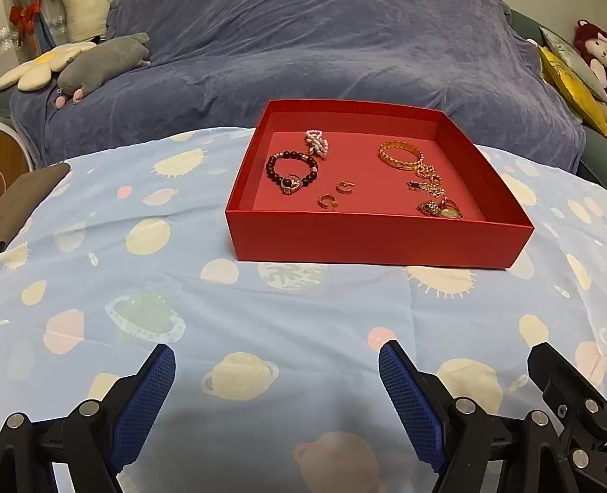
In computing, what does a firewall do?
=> Filters network traffic to block unwanted connections
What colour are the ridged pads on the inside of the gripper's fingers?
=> The ridged pads are dark blue.
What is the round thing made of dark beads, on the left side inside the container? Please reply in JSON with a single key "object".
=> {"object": "beaded bracelet"}
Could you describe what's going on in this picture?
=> An open red box holding several pieces of jewelry sits on a light blue cloth printed with planets and other shapes. Behind it is a seat draped in a grey-blue cover, with soft toys and cushions at the sides. Two black gripper arms reach in from the bottom of the view.
Tell me if the blue cover at (323, 47) is nearer to the camera than 210 centimeters. Reply YES or NO.
=> YES
